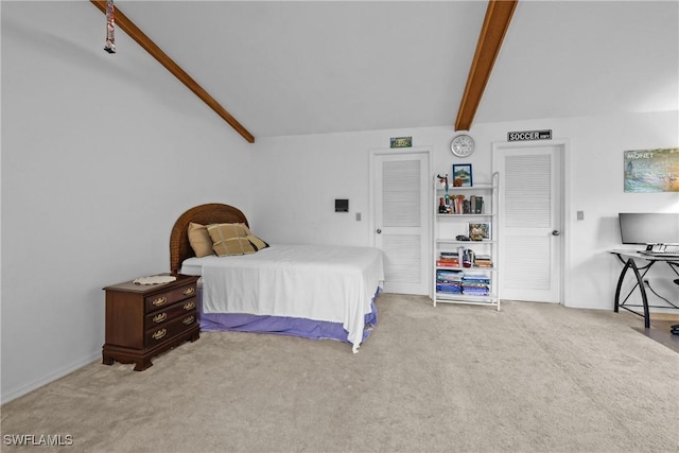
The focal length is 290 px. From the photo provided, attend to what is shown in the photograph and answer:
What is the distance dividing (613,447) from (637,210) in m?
3.25

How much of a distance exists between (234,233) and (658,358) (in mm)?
4104

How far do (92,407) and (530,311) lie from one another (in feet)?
13.6

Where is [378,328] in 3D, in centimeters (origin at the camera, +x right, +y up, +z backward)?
(39, -104, -292)

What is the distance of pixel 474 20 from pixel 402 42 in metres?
0.62

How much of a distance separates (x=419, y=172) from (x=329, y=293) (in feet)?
7.82

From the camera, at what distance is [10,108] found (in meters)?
1.83

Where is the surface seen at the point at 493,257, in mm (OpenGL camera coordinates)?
(2048, -408, -3807)

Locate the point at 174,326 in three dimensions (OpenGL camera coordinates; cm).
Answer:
(-140, -85, -244)

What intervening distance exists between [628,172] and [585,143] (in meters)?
0.58

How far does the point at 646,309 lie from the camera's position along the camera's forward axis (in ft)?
9.61

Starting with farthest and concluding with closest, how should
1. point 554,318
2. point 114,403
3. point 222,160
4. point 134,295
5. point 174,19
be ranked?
point 222,160, point 554,318, point 174,19, point 134,295, point 114,403

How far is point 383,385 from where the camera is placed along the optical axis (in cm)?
194

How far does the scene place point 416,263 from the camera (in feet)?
13.6

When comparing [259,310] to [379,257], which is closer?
[259,310]

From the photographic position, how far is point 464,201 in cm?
377

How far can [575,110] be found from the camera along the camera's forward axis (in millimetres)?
3463

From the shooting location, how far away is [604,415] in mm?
1643

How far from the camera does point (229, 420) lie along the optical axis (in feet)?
5.30

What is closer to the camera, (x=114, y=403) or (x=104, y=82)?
(x=114, y=403)

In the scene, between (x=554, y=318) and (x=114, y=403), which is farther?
(x=554, y=318)

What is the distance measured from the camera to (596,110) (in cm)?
343

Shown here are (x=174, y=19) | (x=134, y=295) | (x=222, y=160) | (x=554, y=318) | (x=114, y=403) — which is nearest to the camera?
(x=114, y=403)
